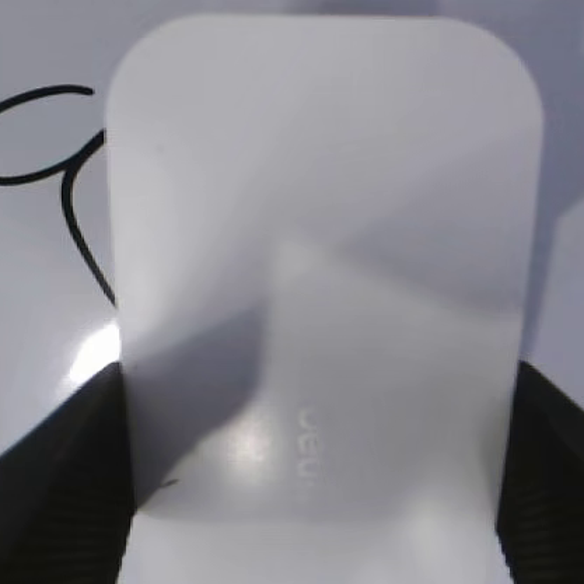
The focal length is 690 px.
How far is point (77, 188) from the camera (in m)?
0.16
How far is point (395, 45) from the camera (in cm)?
9.2
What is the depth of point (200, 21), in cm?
9.1
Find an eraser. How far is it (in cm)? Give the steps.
Position in the image: (317, 255)
Opposite edges: (118, 317), (520, 317)
Apparent size = 520 - 118 = 402 px
Real size ~ 6.0 cm
Distance from the camera = focal length * real size / apparent size = 690 * 6.0 / 402 = 10.3 cm
